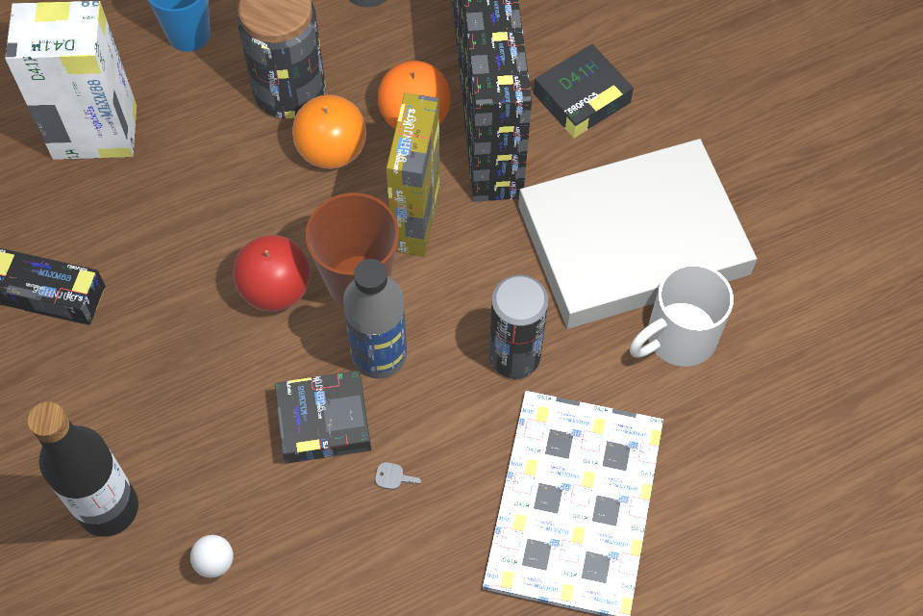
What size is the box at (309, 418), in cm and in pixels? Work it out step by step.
Real size ~ 8.4 cm
Edge pixels: (279, 423), (364, 410)
Size in pixels = sqrt((364 - 279)**2 + (423 - 410)**2) = 86 px
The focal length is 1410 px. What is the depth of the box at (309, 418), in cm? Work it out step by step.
Depth = focal length * real size / size in pixels = 1410 * 8.4 / 86 = 137.7 cm
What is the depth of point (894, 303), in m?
1.472
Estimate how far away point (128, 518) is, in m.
1.349
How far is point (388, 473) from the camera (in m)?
1.383
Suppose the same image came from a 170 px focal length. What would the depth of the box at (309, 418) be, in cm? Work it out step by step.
Depth = focal length * real size / size in pixels = 170 * 8.4 / 86 = 16.6 cm
